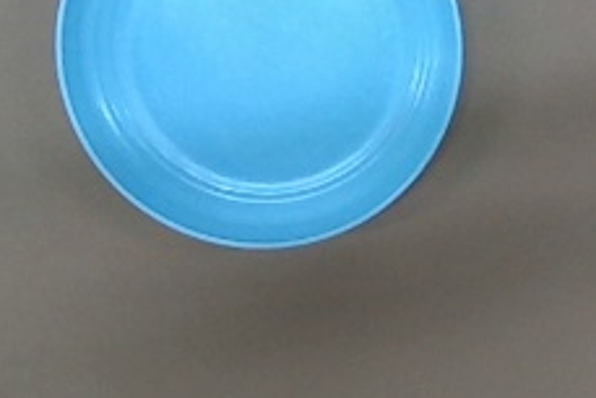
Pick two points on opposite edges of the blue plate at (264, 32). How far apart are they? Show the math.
Actual size ≈ 19.5 cm
Edge pixels: (58, 46), (461, 46)
Apparent size = 461 - 58 = 403 px
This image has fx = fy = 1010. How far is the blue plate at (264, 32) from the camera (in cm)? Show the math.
Distance from the camera = focal length * actual size / apparent size = 1010 * 19.5 / 403 = 48.9 cm
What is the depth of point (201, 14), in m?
0.504
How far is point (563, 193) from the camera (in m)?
0.531
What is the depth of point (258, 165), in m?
0.514
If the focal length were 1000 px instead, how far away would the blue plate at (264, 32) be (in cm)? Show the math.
Distance from the camera = focal length * actual size / apparent size = 1000 * 19.5 / 403 = 48.4 cm
